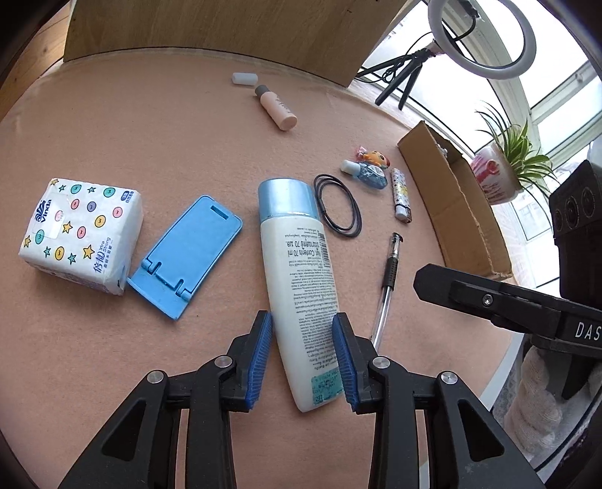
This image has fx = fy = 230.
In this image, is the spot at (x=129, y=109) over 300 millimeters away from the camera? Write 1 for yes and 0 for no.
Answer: 0
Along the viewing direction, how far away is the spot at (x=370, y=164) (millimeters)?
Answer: 231
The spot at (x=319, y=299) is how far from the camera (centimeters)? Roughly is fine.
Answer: 12
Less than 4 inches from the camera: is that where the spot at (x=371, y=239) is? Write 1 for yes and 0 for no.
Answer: 0
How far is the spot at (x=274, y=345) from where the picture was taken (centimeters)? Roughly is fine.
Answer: 13
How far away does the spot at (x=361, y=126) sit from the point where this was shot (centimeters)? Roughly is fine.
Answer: 30
